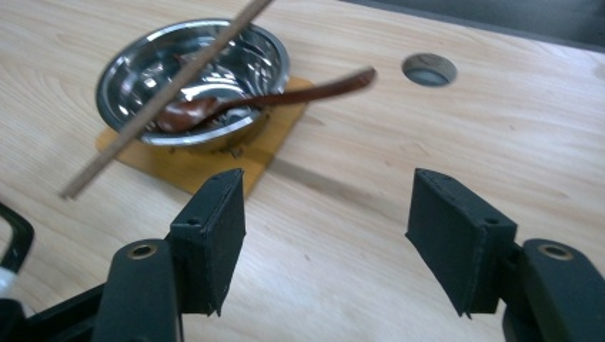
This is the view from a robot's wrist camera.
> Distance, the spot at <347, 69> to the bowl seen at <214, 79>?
The distance is about 122 millimetres.
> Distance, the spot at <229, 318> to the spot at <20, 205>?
The distance is about 177 millimetres.
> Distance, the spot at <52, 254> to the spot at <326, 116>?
The distance is about 216 millimetres.
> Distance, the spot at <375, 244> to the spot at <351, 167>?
The distance is about 60 millimetres.
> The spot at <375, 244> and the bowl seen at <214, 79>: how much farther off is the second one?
About 73 millimetres.
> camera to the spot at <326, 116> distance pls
Looks like 258 millimetres.
